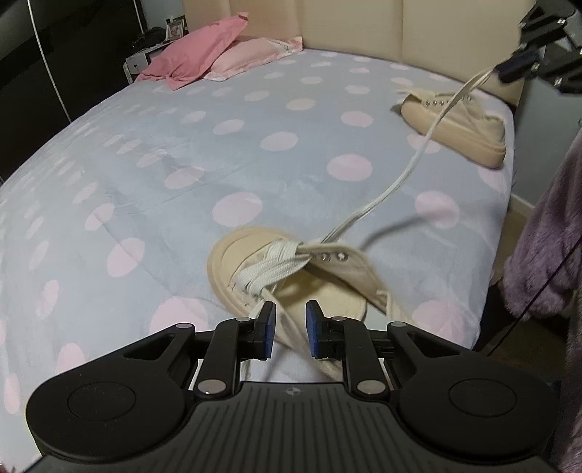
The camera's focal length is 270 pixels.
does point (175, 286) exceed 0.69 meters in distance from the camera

No.

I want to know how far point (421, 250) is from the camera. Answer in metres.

0.313 meters.

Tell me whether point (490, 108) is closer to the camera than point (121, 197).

No.

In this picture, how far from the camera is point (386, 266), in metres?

0.304 meters.

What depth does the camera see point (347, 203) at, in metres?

0.370 meters.

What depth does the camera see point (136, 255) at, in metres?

0.346 meters.

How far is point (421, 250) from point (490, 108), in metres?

0.639 meters.

